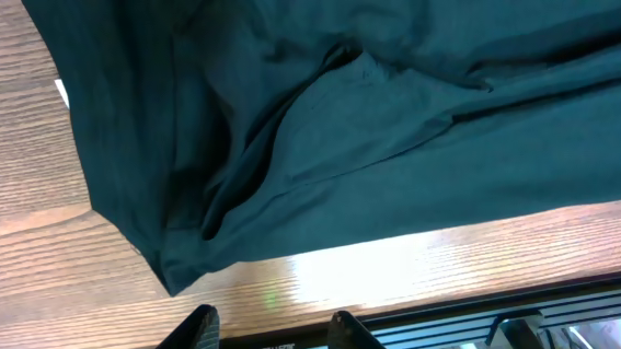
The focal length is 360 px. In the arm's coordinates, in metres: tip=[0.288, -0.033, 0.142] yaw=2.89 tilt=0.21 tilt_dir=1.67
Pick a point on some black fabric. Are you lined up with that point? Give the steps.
Black fabric: pixel (298, 126)
Spot straight below the gripper: (257, 103)
Error right in the image: about 0.025 m
Error up in the image: about -0.014 m
Image right, in the arm's axes = (cos(yaw), sin(yaw)) = (cos(2.89), sin(2.89)) = (-0.969, 0.249)
Image up, in the arm's axes = (-sin(yaw), cos(yaw)) = (-0.249, -0.969)
Move = error right * image right + error up * image up = 0.025 * (-0.969, 0.249) + (-0.014) * (-0.249, -0.969) = (-0.021, 0.020) m
New position = tip + move = (0.288, -0.033) + (-0.021, 0.020) = (0.267, -0.013) m
Length of the move = sqrt((-0.021)^2 + 0.020^2) = 0.029 m
Lined up (within 0.02 m)? 0.029 >= 0.02, so no
